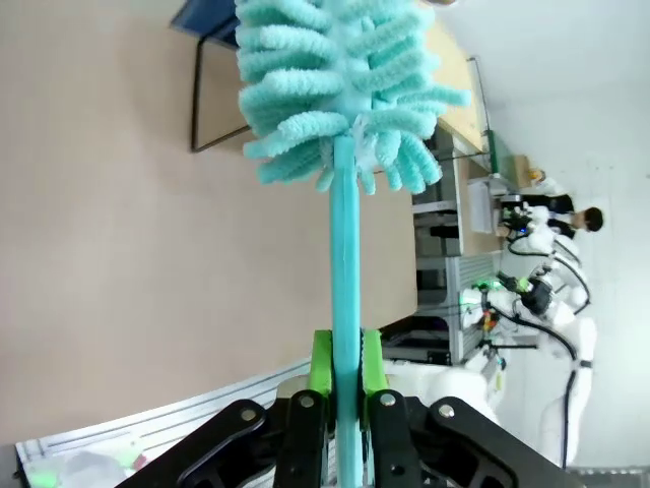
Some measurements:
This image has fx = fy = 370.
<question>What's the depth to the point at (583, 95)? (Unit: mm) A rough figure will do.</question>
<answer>2644 mm</answer>
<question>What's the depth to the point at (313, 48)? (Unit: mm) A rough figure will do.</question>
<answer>117 mm</answer>
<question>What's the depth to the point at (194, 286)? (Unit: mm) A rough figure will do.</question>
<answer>547 mm</answer>
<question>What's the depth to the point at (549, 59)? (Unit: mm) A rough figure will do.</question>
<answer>2388 mm</answer>
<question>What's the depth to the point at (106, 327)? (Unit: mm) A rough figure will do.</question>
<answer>429 mm</answer>
